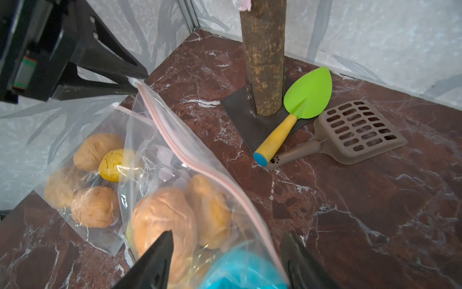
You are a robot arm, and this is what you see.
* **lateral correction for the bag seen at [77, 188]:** left 0.275m
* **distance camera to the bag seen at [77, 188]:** 0.299m
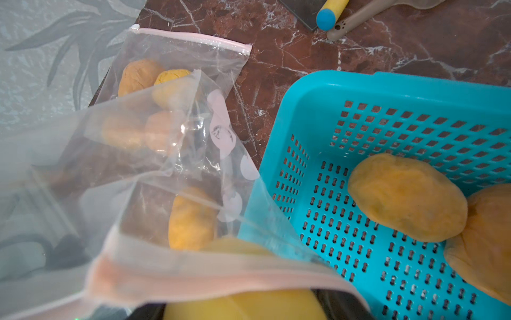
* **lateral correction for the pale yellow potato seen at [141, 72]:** left 0.178m
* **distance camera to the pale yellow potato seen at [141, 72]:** 0.289m
